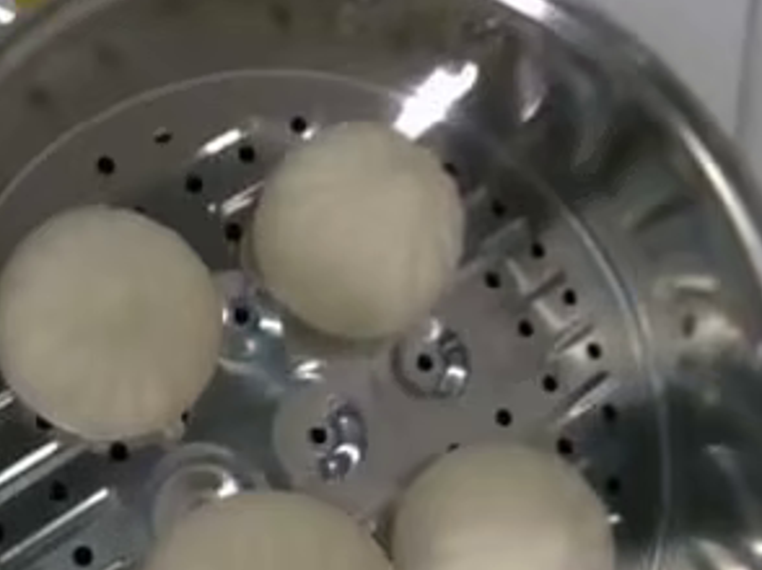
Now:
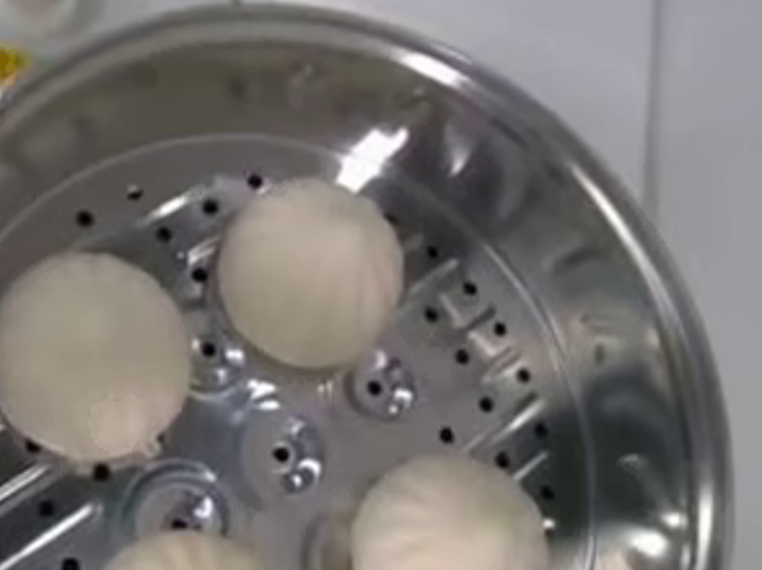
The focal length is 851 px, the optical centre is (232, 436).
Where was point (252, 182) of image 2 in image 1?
[296, 126]
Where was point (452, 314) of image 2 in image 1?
[516, 280]
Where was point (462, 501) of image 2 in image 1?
[520, 496]
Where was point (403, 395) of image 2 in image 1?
[456, 371]
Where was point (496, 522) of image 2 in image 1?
[557, 520]
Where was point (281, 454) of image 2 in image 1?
[318, 436]
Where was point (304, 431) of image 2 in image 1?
[345, 410]
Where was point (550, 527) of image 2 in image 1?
[617, 525]
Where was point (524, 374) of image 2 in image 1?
[595, 350]
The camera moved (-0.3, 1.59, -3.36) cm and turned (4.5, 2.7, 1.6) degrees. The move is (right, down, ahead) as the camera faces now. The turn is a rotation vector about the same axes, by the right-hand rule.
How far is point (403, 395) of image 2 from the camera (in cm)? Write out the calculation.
In image 1: (456, 371)
Lens distortion: small
Without the rotation = (456, 371) rotated by (-4.5, -2.7, -1.6) degrees = (412, 433)
Shift in y = 433 − 395 = 38 px
Pixels from centre = 433 − 436 = -3 px
Depth = (focal length × move down − pixels from centre × move ahead) / shift = (851 × 1.59 − (-3) × (-3.36)) / 38 = (1353.09 − 10.08) / 38 = 1343.01 / 38 = 35.3 cm
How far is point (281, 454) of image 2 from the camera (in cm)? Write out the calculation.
In image 1: (318, 436)
Lens distortion: small
Without the rotation = (318, 436) rotated by (-4.5, -2.7, -1.6) degrees = (279, 501)
Shift in y = 501 − 454 = 47 px
Pixels from centre = 501 − 436 = 65 px
Depth = (focal length × move down − pixels from centre × move ahead) / shift = (851 × 1.59 − 65 × (-3.36)) / 47 = (1353.09 − (-218.4)) / 47 = 1571.49 / 47 = 33.4 cm
